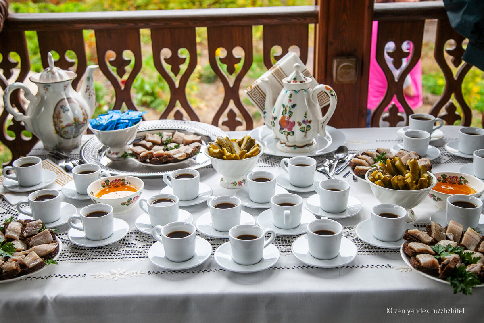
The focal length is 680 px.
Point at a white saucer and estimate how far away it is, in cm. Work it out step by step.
Position in the image: (237, 267)
Opposite edges: (213, 257), (278, 259)
Span in pixels = √((278 - 213)² + (259 - 257)²) = 65 px
True span ≈ 11.9 cm
Distance = focal length · true span / span in pixels = 680 · 11.9 / 65 = 124.5 cm
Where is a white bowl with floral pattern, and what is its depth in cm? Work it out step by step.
Position in the image: (114, 184)
Opposite edges: (87, 191), (140, 193)
Span in pixels = √((140 - 87)² + (193 - 191)²) = 53 px
True span ≈ 11.4 cm
Distance = focal length · true span / span in pixels = 680 · 11.4 / 53 = 146.3 cm
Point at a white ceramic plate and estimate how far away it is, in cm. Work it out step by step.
Position in the image: (320, 142)
Opposite edges: (249, 134), (344, 142)
Span in pixels = √((344 - 249)² + (142 - 134)²) = 95 px
True span ≈ 24.9 cm
Distance = focal length · true span / span in pixels = 680 · 24.9 / 95 = 178.2 cm
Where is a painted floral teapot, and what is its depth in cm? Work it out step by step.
Position in the image: (56, 107)
Opposite edges: (50, 53), (61, 150)
Span in pixels = √((61 - 50)² + (150 - 53)²) = 98 px
True span ≈ 24.5 cm
Distance = focal length · true span / span in pixels = 680 · 24.5 / 98 = 170.0 cm
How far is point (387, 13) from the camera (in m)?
1.989
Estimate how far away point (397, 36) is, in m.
2.050
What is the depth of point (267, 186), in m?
1.438
